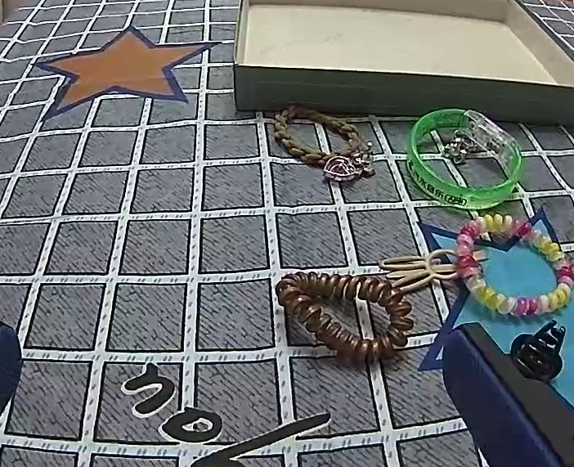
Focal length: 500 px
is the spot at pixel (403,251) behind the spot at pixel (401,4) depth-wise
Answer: no
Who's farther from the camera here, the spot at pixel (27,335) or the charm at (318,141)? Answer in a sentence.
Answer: Of the spot at pixel (27,335) and the charm at (318,141), the one sitting further away is the charm at (318,141).
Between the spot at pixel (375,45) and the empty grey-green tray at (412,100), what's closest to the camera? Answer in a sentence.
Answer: Of the spot at pixel (375,45) and the empty grey-green tray at (412,100), nearest the camera position is the empty grey-green tray at (412,100).
